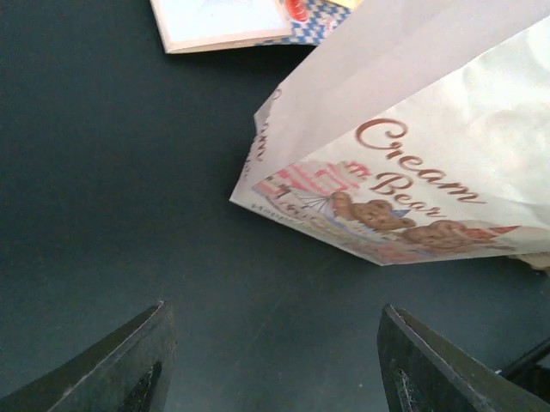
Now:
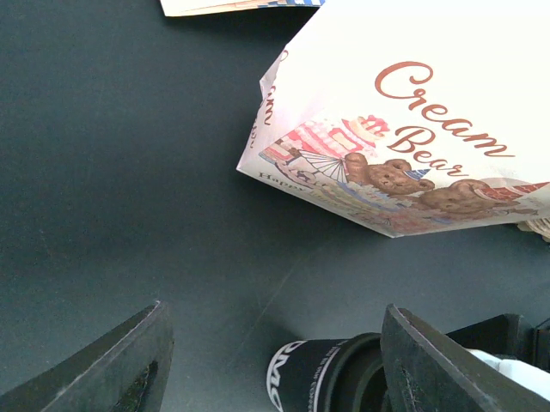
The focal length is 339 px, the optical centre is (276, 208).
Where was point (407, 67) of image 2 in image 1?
[384, 123]
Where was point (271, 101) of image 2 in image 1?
[263, 138]
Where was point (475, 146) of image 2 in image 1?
[449, 192]
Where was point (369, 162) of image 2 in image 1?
[353, 201]
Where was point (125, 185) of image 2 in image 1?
[122, 215]
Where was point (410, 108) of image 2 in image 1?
[388, 157]
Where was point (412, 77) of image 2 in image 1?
[388, 132]
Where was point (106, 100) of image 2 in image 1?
[107, 133]
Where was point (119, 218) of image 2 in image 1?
[116, 247]
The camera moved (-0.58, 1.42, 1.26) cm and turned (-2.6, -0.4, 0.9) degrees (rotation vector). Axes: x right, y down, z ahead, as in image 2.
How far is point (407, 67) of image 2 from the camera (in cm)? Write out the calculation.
Match in image 1: (384, 123)
Lens distortion: small
With the camera's turn undone = (384, 123) rotated by (2.6, 0.4, -0.9) degrees = (387, 104)
Disparity in y = 104 - 67 = 37 px
Pixels from centre = 104 - 208 = -104 px
Depth = (focal length × move down - pixels from centre × move ahead) / disparity = (339 × 1.42 - (-104) × 1.26) / 37 = (481.38 - (-131.04)) / 37 = 612.42 / 37 = 16.6 cm
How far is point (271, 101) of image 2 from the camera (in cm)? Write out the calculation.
Match in image 1: (263, 138)
Lens distortion: small
With the camera's turn undone = (263, 138) rotated by (2.6, 0.4, -0.9) degrees = (264, 122)
Disparity in y = 122 - 101 = 21 px
Pixels from centre = 122 - 208 = -86 px
Depth = (focal length × move down - pixels from centre × move ahead) / disparity = (339 × 1.42 - (-86) × 1.26) / 21 = (481.38 - (-108.36)) / 21 = 589.74 / 21 = 28.1 cm
